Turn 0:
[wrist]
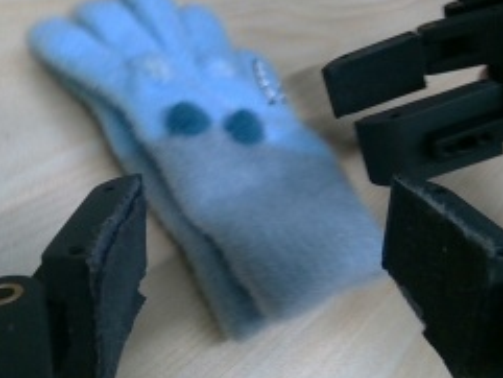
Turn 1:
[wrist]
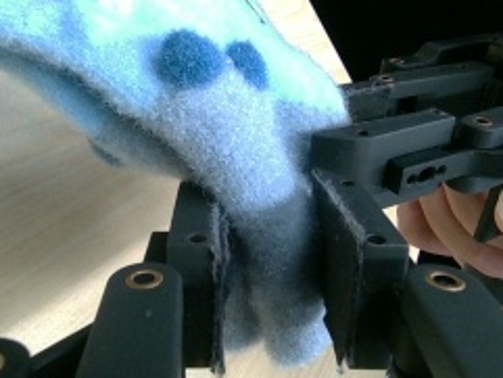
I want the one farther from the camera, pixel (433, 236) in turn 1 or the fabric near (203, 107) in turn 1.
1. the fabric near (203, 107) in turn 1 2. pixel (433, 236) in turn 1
2.

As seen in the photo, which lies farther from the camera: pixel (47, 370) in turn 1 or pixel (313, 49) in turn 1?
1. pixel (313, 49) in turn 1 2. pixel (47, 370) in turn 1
1.

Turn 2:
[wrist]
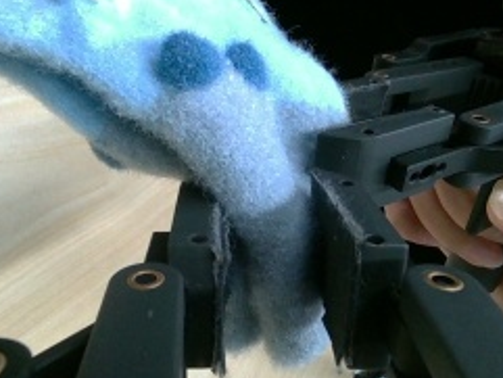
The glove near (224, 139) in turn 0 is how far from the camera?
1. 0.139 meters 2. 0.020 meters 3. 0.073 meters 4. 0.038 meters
1.

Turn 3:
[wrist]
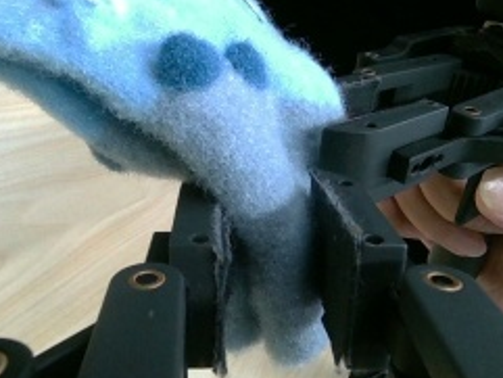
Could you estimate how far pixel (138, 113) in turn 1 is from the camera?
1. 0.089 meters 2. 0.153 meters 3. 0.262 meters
1.

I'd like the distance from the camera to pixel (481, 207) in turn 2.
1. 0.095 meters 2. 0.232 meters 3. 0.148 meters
3.

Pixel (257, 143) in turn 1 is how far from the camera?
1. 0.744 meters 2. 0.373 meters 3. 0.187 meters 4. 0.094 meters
4.

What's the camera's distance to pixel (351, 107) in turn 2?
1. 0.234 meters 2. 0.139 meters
2.

